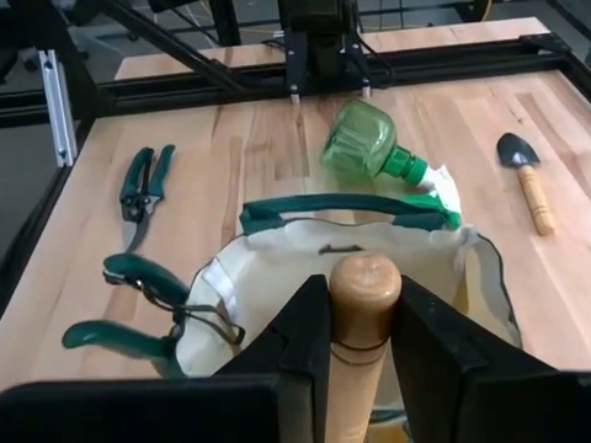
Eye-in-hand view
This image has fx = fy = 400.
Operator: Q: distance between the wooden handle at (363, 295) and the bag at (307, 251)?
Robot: 18.2 centimeters.
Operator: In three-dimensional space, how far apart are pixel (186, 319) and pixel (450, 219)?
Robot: 16.6 centimeters.
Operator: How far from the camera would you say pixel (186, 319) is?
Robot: 21.3 centimeters.
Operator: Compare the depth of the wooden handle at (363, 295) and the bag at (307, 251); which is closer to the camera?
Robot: The wooden handle.
